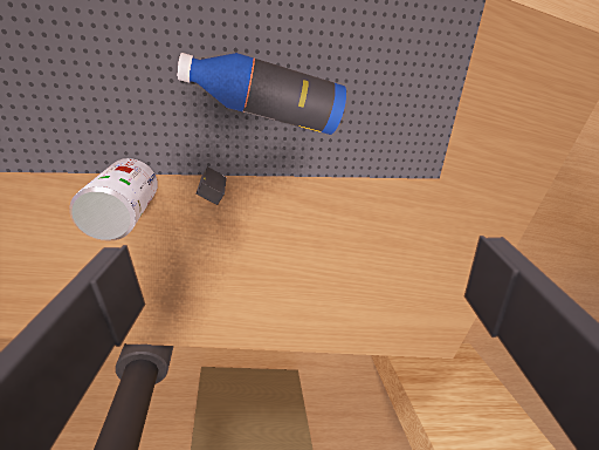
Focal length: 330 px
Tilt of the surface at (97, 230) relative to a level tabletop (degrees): 1 deg
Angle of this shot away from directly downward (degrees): 28 deg
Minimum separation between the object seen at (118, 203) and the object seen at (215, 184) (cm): 6.1 cm
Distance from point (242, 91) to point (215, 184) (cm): 12.2 cm
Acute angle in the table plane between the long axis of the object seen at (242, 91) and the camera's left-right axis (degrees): 16 deg
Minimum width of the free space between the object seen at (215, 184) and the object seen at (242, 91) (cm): 9.1 cm
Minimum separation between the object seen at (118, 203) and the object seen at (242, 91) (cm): 12.5 cm
